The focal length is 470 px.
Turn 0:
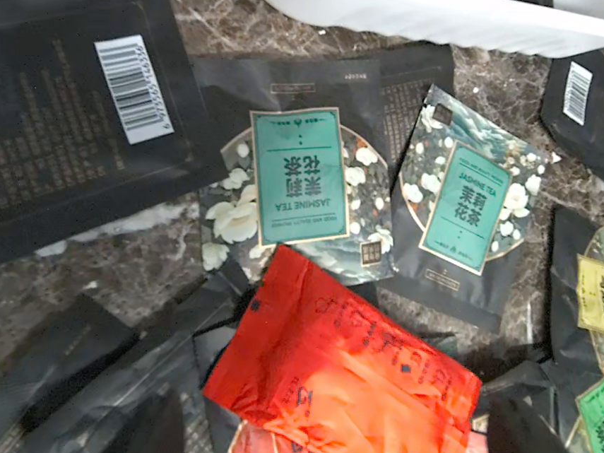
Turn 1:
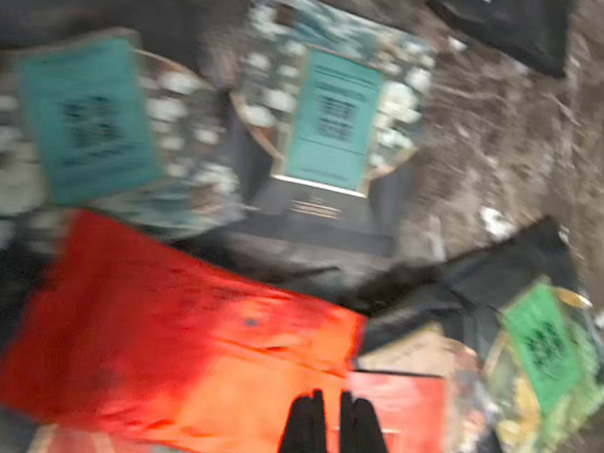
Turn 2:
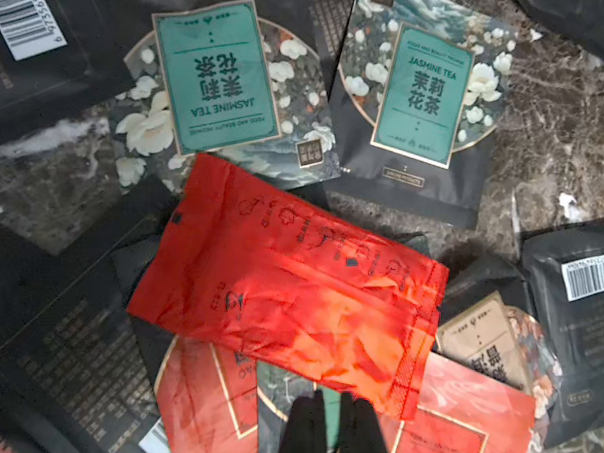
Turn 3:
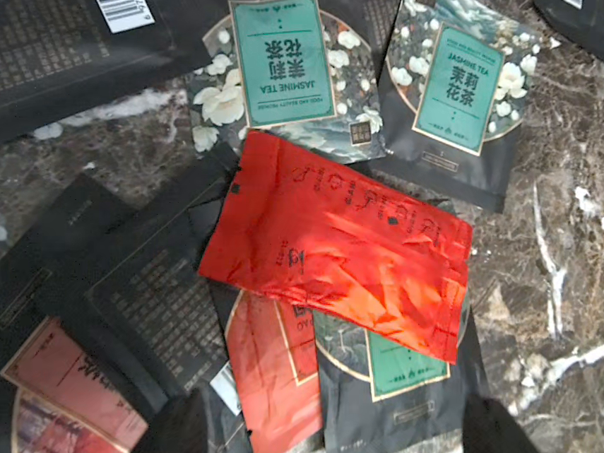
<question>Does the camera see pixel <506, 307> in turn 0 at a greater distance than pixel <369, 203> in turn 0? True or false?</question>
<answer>true</answer>
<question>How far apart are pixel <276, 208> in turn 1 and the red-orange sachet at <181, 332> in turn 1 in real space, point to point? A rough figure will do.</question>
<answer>My estimate is 56 millimetres.</answer>
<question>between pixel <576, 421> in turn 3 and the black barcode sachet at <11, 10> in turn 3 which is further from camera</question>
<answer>My answer is pixel <576, 421> in turn 3.</answer>
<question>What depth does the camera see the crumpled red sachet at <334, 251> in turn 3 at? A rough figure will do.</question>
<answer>I'd say 178 millimetres.</answer>
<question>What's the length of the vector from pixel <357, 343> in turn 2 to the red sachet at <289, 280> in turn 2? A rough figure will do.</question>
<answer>That's roughly 33 millimetres.</answer>
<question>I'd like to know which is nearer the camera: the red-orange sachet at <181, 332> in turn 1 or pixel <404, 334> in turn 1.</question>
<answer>The red-orange sachet at <181, 332> in turn 1 is closest.</answer>
